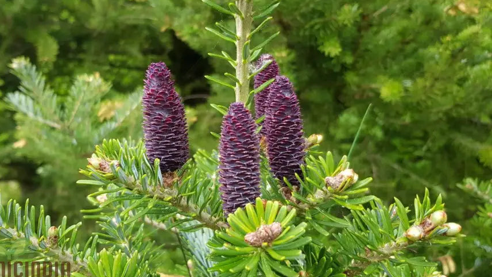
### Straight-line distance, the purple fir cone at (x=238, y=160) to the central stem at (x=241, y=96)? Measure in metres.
0.046 m

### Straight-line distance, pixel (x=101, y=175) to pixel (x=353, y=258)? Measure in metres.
0.155 m

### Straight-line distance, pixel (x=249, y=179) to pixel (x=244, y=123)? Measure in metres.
0.030 m

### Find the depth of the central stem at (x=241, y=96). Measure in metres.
0.301 m

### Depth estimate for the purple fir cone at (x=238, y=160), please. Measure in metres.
0.272 m

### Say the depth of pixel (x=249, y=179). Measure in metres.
0.277 m

